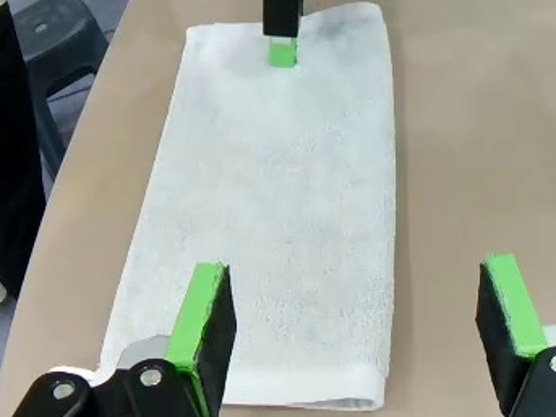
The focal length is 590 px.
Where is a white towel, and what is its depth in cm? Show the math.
Position in the image: (271, 184)
Endpoints: (147, 195), (395, 208)
Size in the image = √((395 - 147)² + (208 - 195)²) = 248 px
Real size ≈ 18.2 cm
Depth = focal length · real size / size in the image = 590 · 18.2 / 248 = 43.3 cm
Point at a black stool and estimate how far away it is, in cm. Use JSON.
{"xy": [62, 41], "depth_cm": 130.6}
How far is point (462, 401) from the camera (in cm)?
30.9
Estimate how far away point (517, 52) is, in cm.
50.5
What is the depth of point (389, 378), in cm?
32.3
